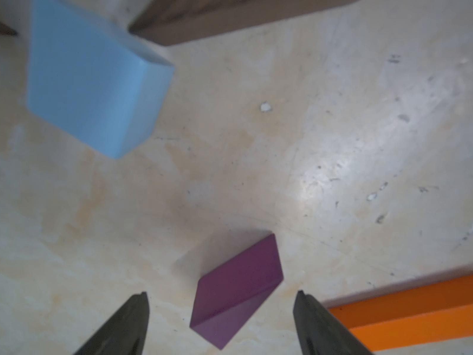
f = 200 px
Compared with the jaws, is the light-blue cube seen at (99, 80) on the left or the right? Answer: Left.
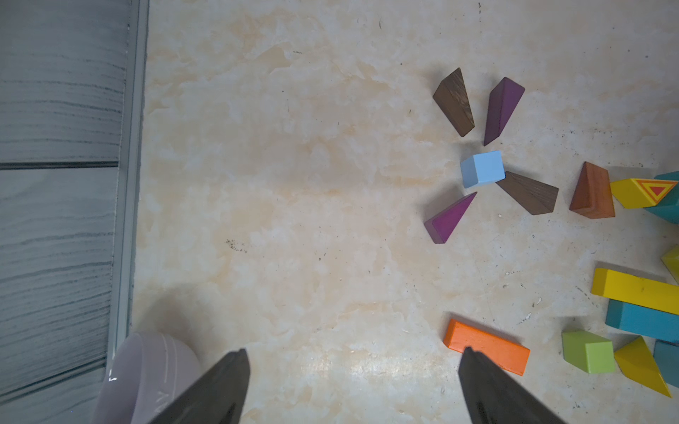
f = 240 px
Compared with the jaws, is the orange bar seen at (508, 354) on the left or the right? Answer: Right.
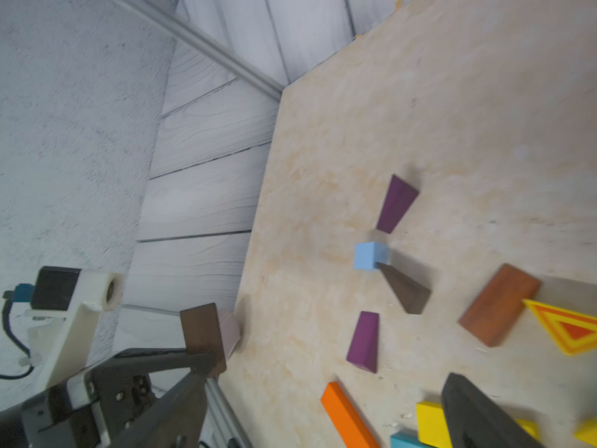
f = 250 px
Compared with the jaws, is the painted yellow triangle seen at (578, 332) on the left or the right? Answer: Right.
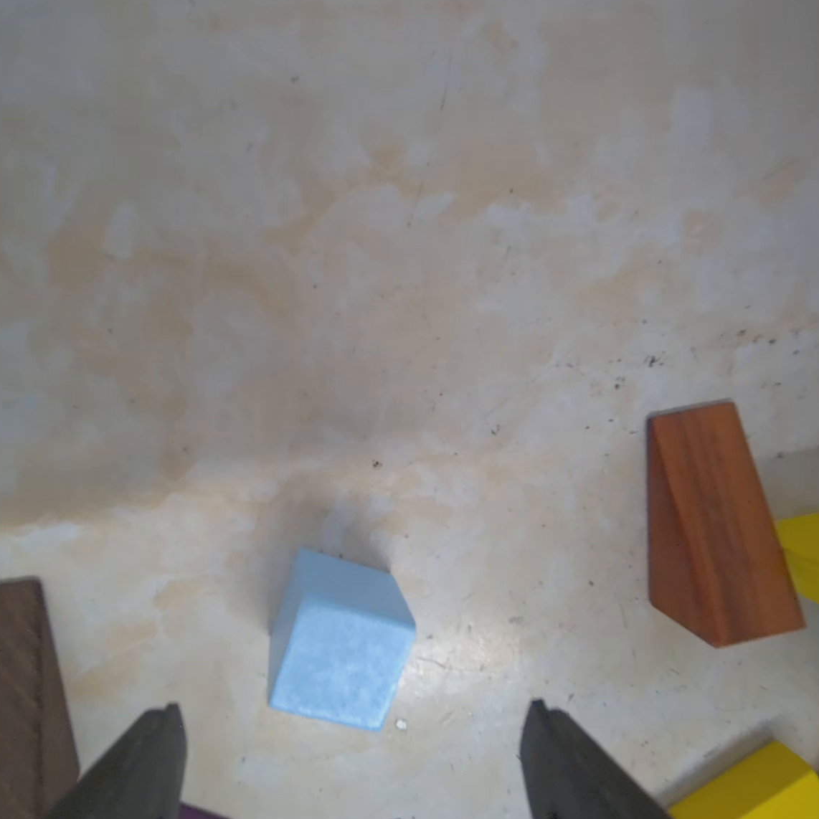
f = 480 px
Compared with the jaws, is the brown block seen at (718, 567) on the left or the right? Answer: Right.
